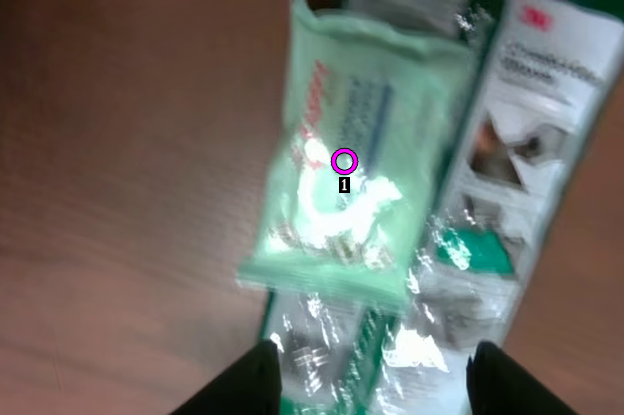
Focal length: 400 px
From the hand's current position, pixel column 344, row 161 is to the left.
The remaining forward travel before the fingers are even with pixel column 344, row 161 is 9.2 cm.
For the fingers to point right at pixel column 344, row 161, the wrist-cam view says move up.
